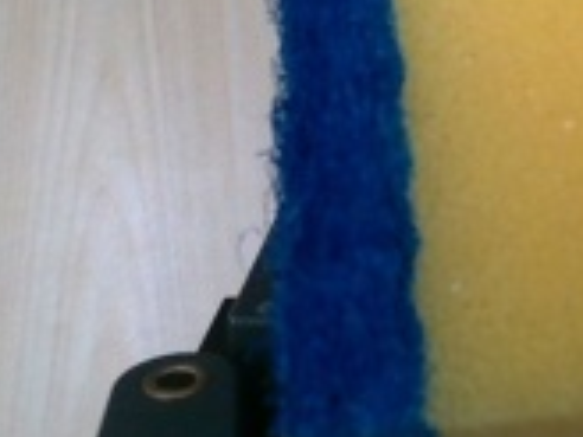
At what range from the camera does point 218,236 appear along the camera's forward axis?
0.217 metres

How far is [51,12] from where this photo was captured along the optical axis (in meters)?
0.260

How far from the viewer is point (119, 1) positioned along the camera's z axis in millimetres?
256

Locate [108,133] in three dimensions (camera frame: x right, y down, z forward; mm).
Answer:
(-53, -25, 237)

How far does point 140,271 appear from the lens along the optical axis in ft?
0.714

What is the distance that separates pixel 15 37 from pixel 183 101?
63mm

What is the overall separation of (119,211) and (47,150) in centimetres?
3.2

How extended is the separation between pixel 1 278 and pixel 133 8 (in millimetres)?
93

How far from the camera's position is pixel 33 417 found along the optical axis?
20.8 centimetres

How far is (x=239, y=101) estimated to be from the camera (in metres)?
0.232

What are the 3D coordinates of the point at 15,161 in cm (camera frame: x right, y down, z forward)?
(-7.9, -1.7, 24.0)

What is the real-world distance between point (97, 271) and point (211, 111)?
0.056 meters

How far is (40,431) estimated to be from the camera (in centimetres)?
20.6

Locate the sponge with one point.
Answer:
[581, 104]

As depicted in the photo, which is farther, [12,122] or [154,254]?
[12,122]

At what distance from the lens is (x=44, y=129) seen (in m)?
0.242
